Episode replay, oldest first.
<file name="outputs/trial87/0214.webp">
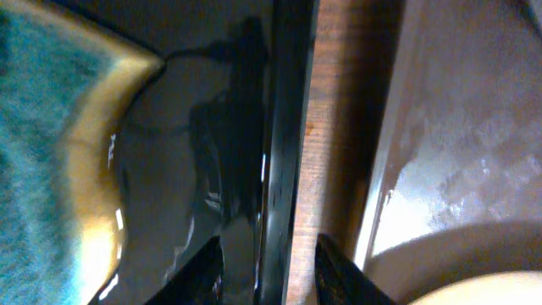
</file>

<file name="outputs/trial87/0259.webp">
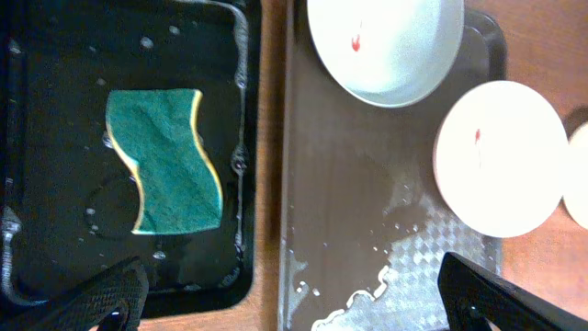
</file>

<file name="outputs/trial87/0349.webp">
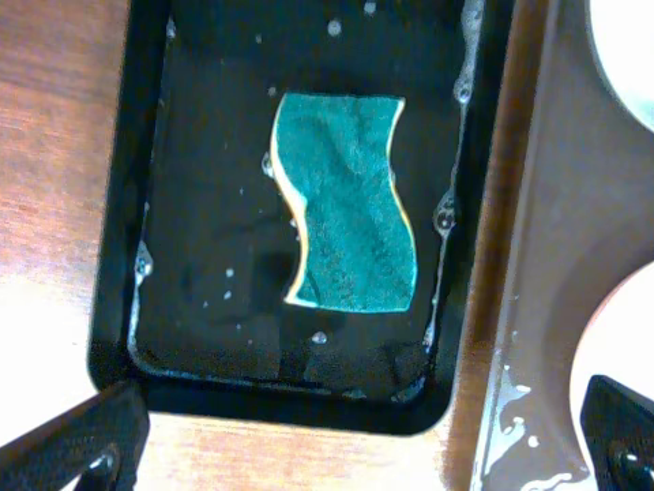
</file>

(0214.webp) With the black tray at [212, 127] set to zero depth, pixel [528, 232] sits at 2.3 centimeters.
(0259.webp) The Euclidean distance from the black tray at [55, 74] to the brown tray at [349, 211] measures 28.8 centimeters.
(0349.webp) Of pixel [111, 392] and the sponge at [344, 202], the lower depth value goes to pixel [111, 392].
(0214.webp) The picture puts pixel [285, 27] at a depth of 9.1 centimeters.
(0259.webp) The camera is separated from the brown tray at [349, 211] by 31.8 centimeters.
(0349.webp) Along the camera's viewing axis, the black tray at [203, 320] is 26.6 centimeters out.
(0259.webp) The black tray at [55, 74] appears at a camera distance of 23.2 centimeters.
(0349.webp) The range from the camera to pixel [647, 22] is 25.4 centimeters.
